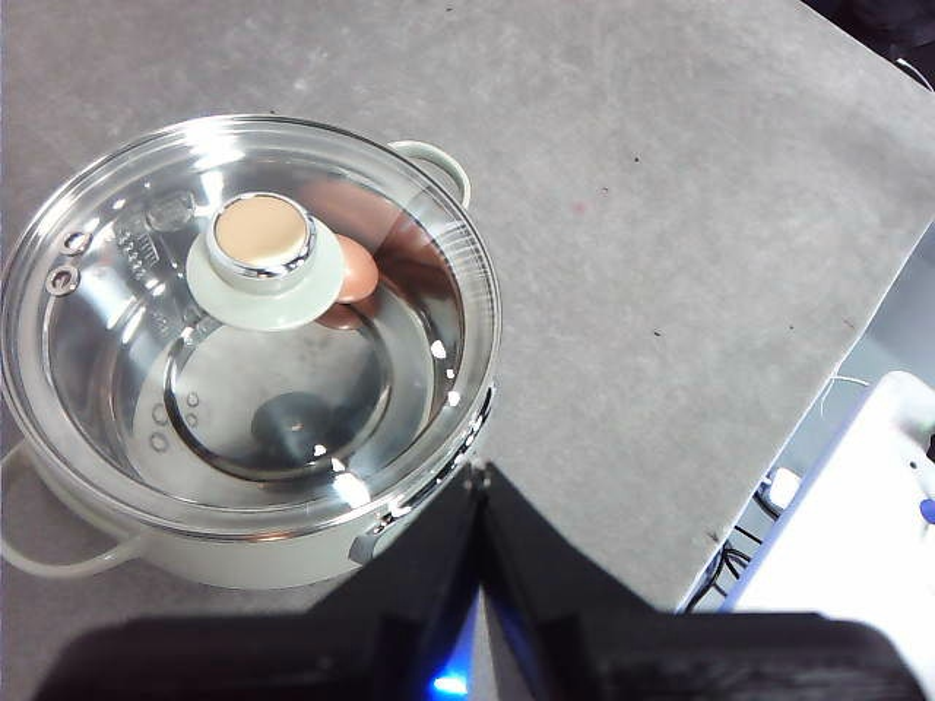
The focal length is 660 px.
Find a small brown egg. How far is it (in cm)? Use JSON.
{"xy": [361, 276], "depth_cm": 42.0}
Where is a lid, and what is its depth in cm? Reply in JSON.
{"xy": [252, 307], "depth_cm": 29.9}
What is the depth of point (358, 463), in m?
0.41
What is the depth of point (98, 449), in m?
0.30
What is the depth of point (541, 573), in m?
0.09
